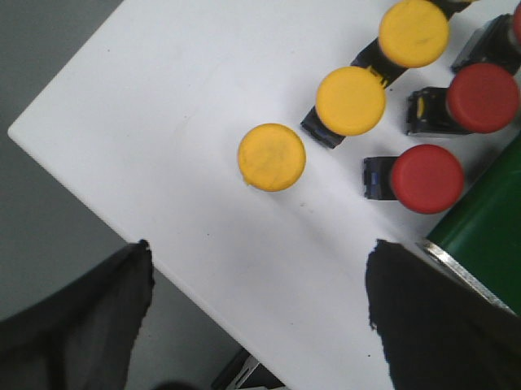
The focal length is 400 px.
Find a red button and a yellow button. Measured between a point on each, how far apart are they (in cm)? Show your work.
Red button: pixel (427, 178), depth ≈ 21.5 cm
Yellow button: pixel (272, 153), depth ≈ 21.9 cm
Offset across the image ≈ 8.4 cm
Depth offset = 21.9 − 21.5 = 0.4 cm
Total distance = √(offset across the image² + depth offset²) = √(8.4² + 0.4²) = 8.4 cm
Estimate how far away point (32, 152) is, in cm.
29.4
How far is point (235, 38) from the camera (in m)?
0.294
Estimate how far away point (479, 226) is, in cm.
21.9
